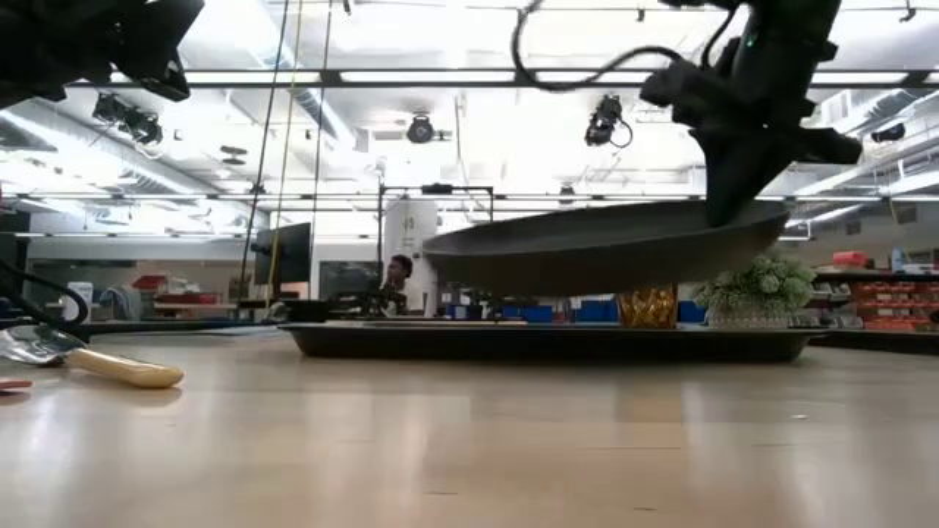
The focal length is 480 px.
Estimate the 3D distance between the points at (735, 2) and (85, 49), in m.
0.476
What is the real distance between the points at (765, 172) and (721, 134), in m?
0.047
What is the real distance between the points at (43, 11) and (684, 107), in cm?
47.0
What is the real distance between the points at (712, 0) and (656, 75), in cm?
7.1
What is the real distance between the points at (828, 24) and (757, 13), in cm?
4.7
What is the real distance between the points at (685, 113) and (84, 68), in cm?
48.6
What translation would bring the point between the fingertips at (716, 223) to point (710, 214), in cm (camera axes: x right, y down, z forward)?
-0.5, -0.7, -0.1
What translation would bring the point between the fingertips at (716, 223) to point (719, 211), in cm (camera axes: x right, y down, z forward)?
-0.3, -0.9, -1.0
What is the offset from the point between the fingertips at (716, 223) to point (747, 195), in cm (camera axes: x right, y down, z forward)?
1.5, -2.1, -1.7
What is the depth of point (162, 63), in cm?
37.8
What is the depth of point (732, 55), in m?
0.386
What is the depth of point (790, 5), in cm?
34.3
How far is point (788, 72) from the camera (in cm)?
34.6
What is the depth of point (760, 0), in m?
0.362
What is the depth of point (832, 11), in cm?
34.2
